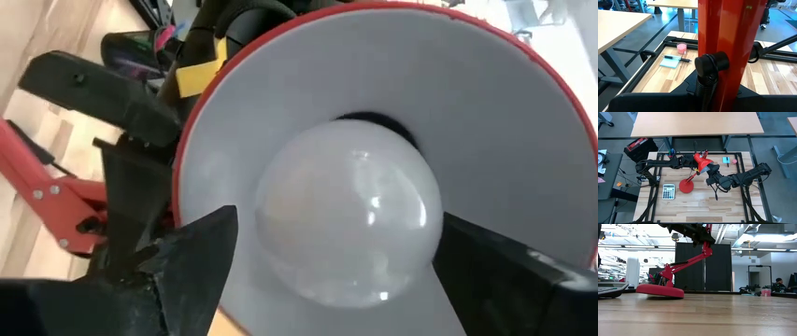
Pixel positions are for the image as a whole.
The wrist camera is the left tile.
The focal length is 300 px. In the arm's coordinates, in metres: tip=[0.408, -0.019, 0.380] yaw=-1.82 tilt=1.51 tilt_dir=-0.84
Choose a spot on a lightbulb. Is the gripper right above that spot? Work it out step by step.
Lightbulb: pixel (347, 225)
Spot straight below the gripper: (331, 220)
Offset right in the picture ≈ -0.019 m (measured parallel to the ground, though from here the point appears right of the landing spot)
Offset up in the picture ≈ -0.011 m
Picture right, in the arm's axes = (cos(yaw), sin(yaw)) = (cos(-1.82), sin(-1.82)) = (-0.247, -0.969)
Picture up, in the arm's axes = (-sin(yaw), cos(yaw)) = (0.969, -0.247)
Move = offset right × picture right + offset up × picture up = -0.019 × (-0.247, -0.969) + (-0.011) × (0.969, -0.247) = (-0.006, 0.021) m
Target = tip + move = (0.408, -0.019) + (-0.006, 0.021) = (0.402, 0.002) m
Distance to move = √((-0.006)² + 0.021²) = 0.022 m
Lined up (within 0.02 m)? 0.022 ≥ 0.02, so no
